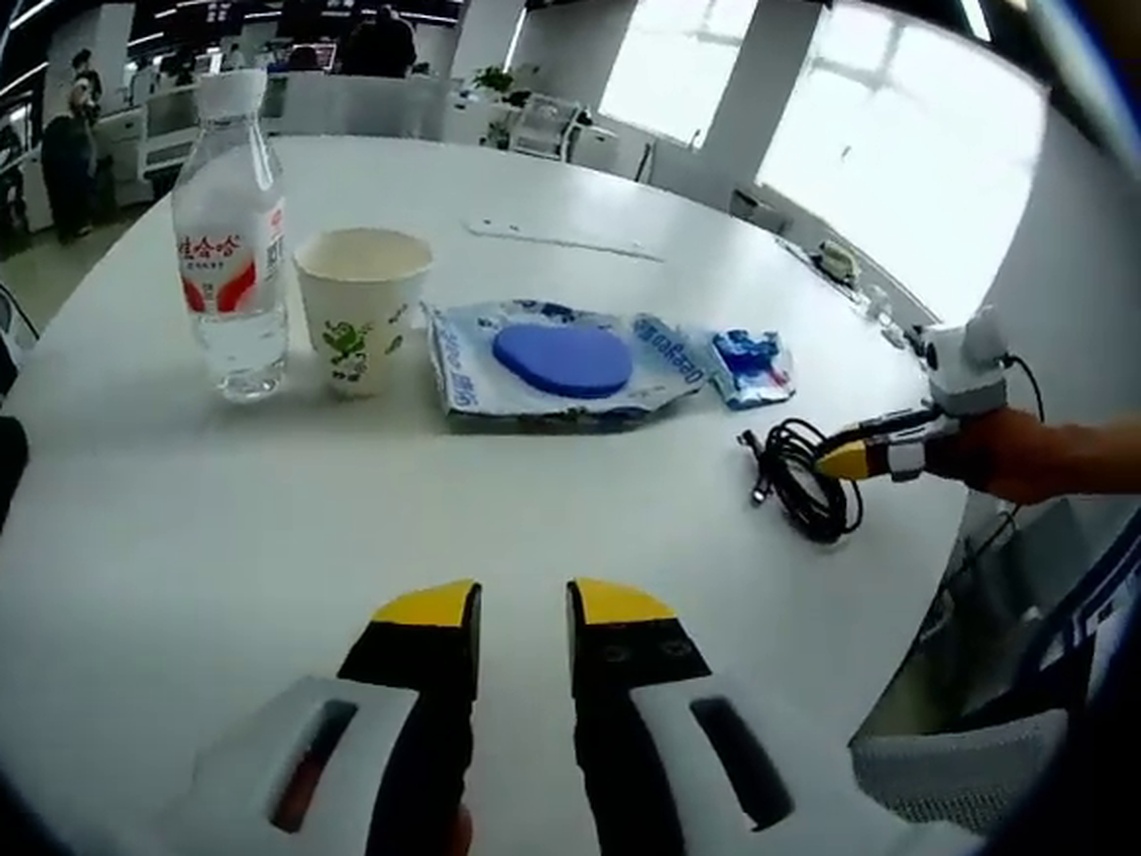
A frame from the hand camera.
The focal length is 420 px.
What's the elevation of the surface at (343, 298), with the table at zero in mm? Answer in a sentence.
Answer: The surface at (343, 298) is 68 millimetres above the table.
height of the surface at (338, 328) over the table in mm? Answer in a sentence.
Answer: The surface at (338, 328) is 50 millimetres above the table.
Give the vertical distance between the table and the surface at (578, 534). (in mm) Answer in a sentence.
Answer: Relative to the table, the height of the surface at (578, 534) is 0 millimetres.
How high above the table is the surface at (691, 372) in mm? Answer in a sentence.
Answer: Measured up from the table, the surface at (691, 372) is at 21 millimetres.
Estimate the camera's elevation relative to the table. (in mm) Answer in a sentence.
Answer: The camera is 174 millimetres above the table.
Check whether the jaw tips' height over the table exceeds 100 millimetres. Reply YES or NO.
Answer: NO
